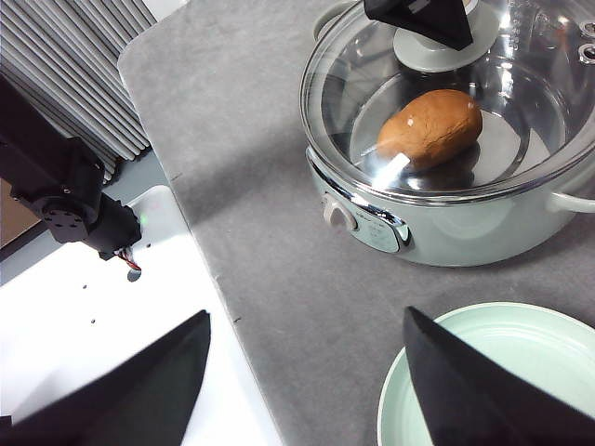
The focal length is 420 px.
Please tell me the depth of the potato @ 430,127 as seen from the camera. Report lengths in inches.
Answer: 13.7
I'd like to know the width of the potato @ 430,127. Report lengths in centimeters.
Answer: 8.4
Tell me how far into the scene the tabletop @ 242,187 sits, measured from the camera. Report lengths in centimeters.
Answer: 50.9
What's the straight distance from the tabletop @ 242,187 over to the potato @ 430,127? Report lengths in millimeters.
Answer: 245
